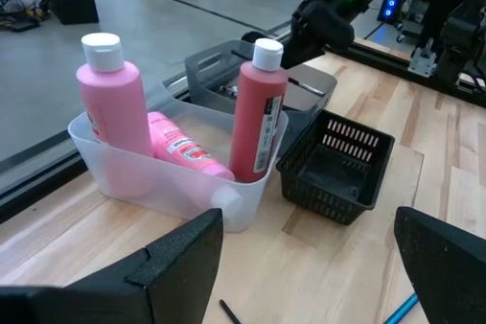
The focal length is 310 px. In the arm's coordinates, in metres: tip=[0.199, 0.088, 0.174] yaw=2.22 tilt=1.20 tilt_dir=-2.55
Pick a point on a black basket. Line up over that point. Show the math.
Black basket: pixel (333, 163)
Spot straight below the gripper: below the picture
Error right in the picture ≈ 0.090 m
Error up in the picture ≈ 0.259 m
Picture right, in the arm's axes = (cos(yaw), sin(yaw)) = (cos(2.22), sin(2.22)) = (-0.605, 0.797)
Picture up, in the arm's axes = (-sin(yaw), cos(yaw)) = (-0.797, -0.605)
Move = error right * picture right + error up * picture up = 0.090 * (-0.605, 0.797) + 0.259 * (-0.797, -0.605) = (-0.261, -0.085) m
New position = tip + move = (0.199, 0.088) + (-0.261, -0.085) = (-0.062, 0.003) m
Length of the move = sqrt((-0.261)^2 + (-0.085)^2) = 0.274 m
Lined up already (within 0.02 m)? 0.274 >= 0.02, so no
